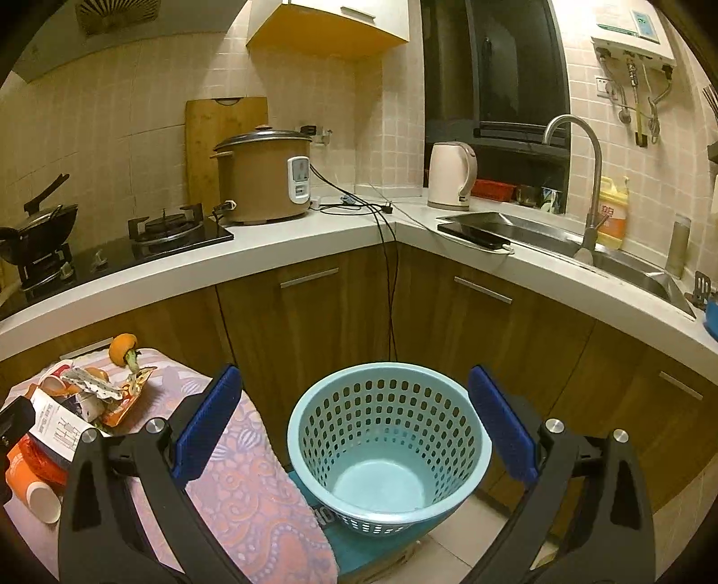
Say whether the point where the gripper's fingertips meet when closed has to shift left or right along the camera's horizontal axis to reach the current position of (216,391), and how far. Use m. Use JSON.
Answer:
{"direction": "left", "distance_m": 0.050}

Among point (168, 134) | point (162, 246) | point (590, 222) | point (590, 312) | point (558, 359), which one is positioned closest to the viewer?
point (590, 312)

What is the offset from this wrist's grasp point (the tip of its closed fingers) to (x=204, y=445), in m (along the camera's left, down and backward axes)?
(0.050, 0.013, 0.061)

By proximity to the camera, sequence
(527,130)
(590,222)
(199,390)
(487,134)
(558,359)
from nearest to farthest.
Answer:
(199,390) < (558,359) < (590,222) < (527,130) < (487,134)

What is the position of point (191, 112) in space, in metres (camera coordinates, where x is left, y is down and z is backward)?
(0.582, -0.624, -0.680)

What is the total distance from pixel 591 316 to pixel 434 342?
16.19 inches

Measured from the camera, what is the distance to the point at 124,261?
0.402 m

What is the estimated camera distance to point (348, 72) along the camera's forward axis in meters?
0.988

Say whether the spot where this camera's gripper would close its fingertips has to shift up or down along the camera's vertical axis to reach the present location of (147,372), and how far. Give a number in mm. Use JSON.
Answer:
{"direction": "down", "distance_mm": 64}

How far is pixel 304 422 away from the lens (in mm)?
351

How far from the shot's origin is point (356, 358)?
0.795 metres

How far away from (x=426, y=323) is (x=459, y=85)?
1173 millimetres

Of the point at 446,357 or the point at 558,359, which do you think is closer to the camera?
the point at 558,359

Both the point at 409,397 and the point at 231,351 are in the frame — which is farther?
the point at 231,351

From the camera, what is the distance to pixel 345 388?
1.405ft

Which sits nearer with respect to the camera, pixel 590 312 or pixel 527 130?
pixel 590 312

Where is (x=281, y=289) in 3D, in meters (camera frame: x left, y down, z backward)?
(0.159, -0.003, -0.560)

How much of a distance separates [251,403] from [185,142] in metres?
0.917

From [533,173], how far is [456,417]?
974mm

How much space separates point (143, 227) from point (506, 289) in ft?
2.912

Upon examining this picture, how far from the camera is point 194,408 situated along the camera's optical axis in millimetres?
72

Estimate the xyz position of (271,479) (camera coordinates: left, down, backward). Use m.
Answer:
(0.085, 0.184, -0.216)

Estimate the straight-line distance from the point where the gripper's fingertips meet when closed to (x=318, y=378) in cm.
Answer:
63.8

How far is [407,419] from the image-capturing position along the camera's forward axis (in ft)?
1.529

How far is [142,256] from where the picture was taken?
425mm

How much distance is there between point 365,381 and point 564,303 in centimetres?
38.2

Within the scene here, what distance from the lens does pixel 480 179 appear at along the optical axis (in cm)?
104.9
